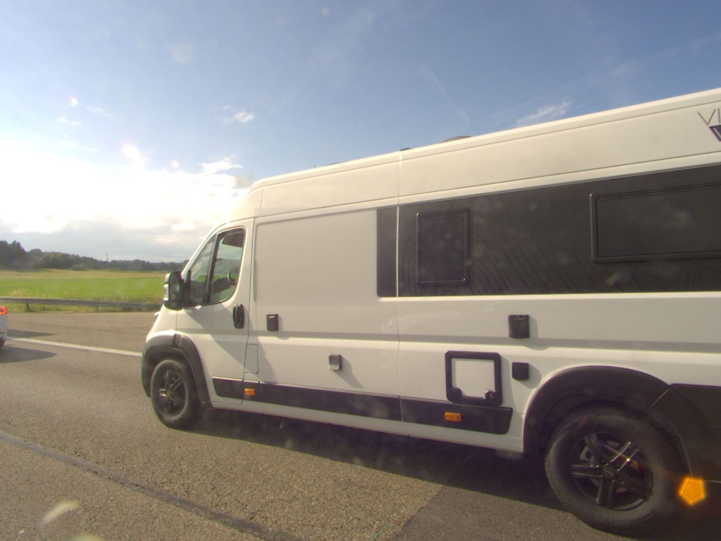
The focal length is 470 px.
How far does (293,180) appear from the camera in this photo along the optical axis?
4.16 m

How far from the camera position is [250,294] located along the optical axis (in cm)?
424

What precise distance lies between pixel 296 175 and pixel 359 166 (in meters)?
0.66

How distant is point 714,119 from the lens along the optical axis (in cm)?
259

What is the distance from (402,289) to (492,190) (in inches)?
36.4

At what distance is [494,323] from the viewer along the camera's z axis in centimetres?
308

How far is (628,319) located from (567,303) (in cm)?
33

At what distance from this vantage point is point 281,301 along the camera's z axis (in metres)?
4.03

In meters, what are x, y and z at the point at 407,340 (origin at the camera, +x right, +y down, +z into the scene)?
(0.34, 0.49, 3.39)

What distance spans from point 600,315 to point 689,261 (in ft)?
1.71

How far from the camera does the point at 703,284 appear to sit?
251 cm

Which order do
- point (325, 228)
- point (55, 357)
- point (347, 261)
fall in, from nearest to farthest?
point (325, 228), point (347, 261), point (55, 357)

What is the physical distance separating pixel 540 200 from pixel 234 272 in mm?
2739

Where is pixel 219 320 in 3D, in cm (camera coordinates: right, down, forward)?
(-134, 46, 444)

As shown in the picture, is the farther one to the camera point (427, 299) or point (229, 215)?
point (229, 215)

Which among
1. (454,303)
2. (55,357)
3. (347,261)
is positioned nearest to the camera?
(454,303)

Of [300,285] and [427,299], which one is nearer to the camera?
[427,299]

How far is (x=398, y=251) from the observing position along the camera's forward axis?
3.47 m

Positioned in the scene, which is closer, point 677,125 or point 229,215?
point 677,125

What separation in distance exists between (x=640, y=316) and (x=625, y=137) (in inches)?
40.4

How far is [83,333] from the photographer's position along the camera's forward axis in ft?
44.9

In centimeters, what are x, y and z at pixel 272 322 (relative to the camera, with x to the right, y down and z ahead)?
(-77, 44, 408)

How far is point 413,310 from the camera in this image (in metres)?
3.38
